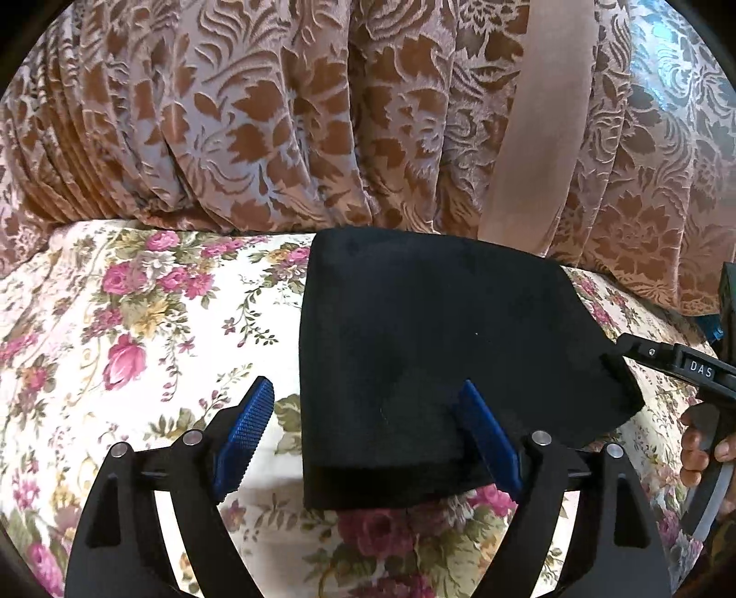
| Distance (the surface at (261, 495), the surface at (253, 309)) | 169mm |
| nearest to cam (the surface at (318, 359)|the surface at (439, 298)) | the surface at (318, 359) |
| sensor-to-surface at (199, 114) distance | 216mm |
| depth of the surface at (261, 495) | 138mm |
